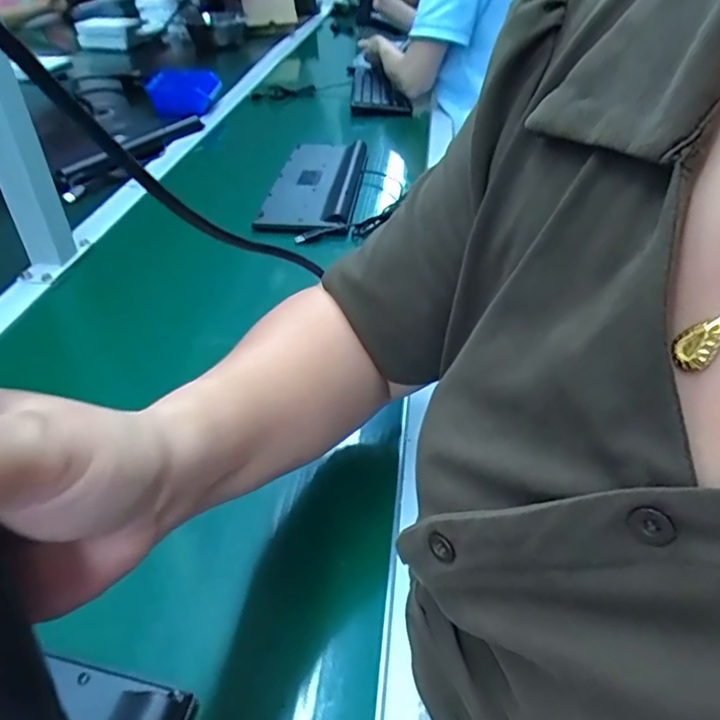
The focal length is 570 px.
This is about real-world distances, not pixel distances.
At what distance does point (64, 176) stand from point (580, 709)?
920 mm

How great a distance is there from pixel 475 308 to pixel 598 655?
0.505 ft

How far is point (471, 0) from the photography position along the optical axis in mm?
978

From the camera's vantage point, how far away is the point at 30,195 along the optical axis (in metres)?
0.658

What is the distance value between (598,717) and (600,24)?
9.68 inches

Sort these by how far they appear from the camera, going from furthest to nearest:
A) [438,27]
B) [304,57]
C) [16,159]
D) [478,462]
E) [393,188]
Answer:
[304,57] > [393,188] > [438,27] > [16,159] > [478,462]

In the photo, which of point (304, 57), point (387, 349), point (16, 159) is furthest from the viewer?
point (304, 57)

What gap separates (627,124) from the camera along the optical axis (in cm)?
19.3

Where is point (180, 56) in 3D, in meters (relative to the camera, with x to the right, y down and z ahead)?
(-0.497, -0.841, 1.588)

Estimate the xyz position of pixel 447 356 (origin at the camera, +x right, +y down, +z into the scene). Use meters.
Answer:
(0.048, -0.002, 0.313)

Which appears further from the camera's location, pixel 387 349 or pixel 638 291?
pixel 387 349

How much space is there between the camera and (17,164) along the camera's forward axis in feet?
2.011

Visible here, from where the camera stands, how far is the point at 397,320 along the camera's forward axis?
12.99 inches

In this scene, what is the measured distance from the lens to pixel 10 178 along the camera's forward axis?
619 mm

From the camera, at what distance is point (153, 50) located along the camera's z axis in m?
1.489

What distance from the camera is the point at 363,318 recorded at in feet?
1.109

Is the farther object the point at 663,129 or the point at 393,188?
the point at 393,188

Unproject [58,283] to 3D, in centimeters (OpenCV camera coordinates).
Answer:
(-34.5, -8.8, 65.6)

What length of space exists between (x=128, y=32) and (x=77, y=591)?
1596 millimetres

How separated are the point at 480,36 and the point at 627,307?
3.372 feet

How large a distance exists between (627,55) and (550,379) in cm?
11.7

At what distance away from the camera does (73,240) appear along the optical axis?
73.0cm
